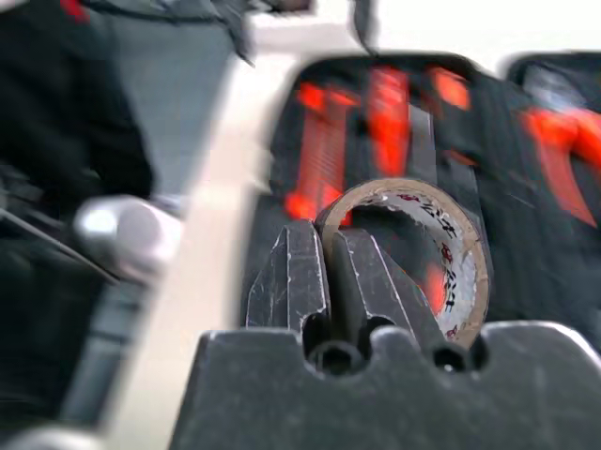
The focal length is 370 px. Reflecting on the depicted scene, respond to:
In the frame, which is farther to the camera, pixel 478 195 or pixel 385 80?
pixel 385 80

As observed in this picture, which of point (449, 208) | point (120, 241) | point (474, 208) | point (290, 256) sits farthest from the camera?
point (120, 241)

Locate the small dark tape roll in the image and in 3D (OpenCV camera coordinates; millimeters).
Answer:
(465, 254), at (46, 8, 100)

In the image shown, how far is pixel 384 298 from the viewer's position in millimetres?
63

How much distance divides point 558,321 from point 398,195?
93 mm

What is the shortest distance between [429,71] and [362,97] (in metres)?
0.05

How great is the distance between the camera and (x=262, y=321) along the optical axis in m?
0.07

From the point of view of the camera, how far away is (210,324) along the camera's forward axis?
0.20m

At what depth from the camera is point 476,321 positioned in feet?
0.29

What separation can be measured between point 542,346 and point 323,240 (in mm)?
48

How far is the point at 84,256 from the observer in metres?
0.37

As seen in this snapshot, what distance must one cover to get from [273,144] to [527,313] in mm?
176

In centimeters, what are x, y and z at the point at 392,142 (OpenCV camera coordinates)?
(6.1, -5.1, 23.0)

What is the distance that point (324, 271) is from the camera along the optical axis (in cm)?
7.0

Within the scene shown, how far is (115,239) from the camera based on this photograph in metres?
0.39

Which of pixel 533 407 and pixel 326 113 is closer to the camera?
pixel 533 407

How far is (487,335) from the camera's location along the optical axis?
53 mm

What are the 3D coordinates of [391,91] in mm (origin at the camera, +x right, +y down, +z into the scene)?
(66, -92, 254)
